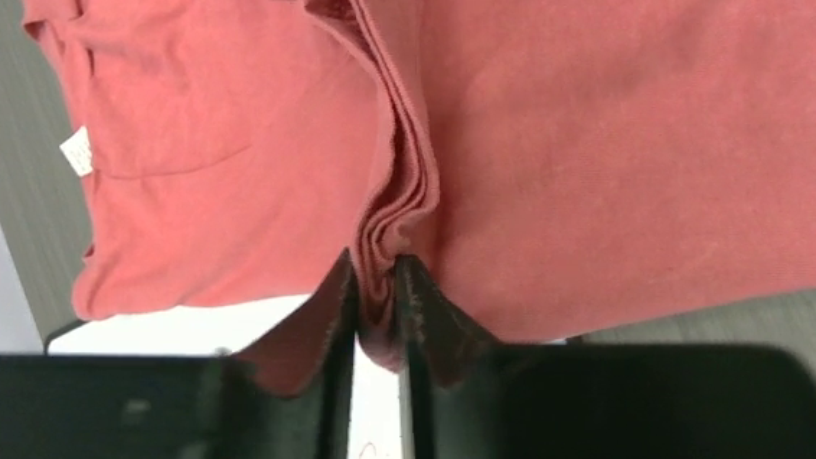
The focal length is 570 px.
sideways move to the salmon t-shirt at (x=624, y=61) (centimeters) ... 8.3 right
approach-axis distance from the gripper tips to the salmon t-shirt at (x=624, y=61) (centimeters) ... 7.6
